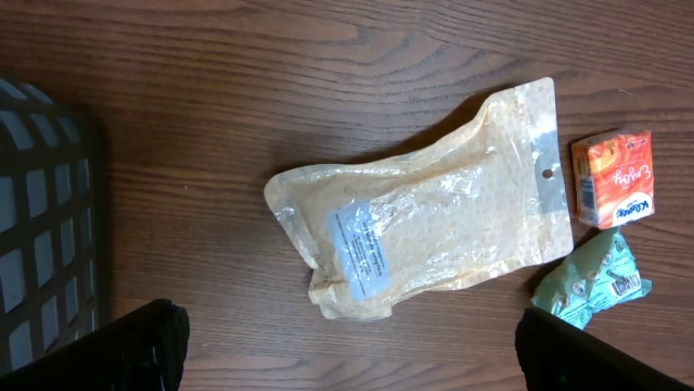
How long is the small orange packet at 613,159 from one end to the other, in centimeters? Format: JSON
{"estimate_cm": 7.8}
